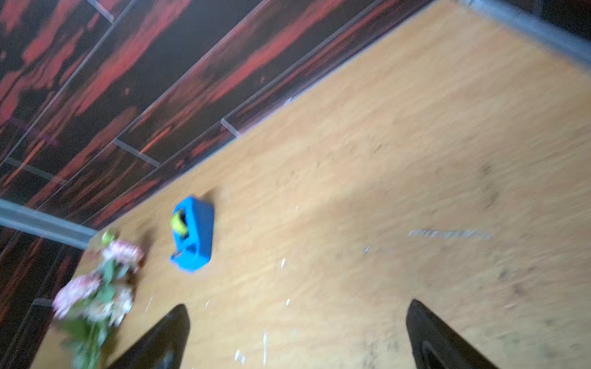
Question: how far behind the surface at 276,331, depth-wise, is the surface at 273,62?
Answer: Around 18.2 cm deeper.

Question: In this picture, how far from the camera is the surface at 292,61?
Answer: Its depth is about 43.8 cm.

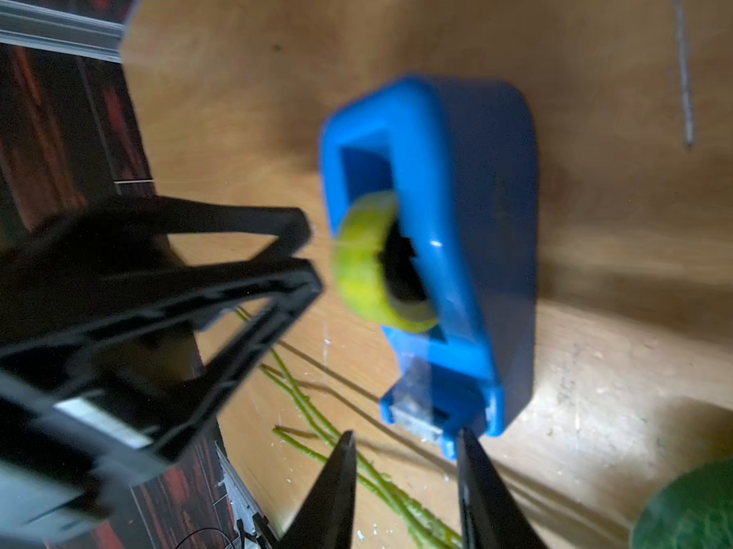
Question: In this picture, how far from the camera is the surface at 297,100?
Answer: Its depth is about 18.8 cm.

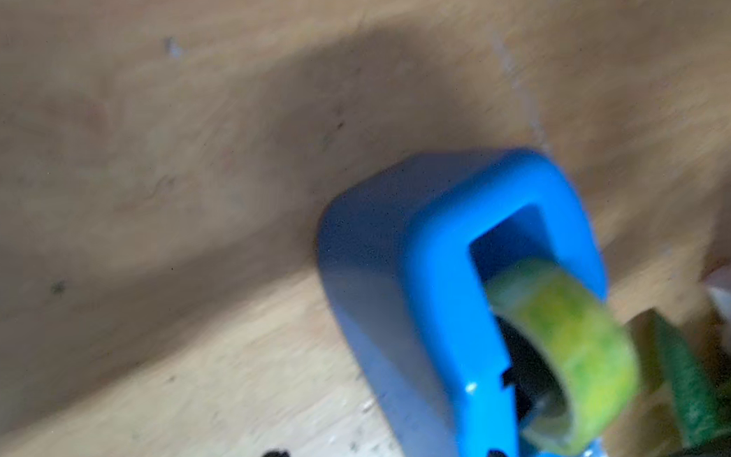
Question: In this picture, how far from the camera is the surface at 217,132?
Answer: Its depth is about 12.4 cm.

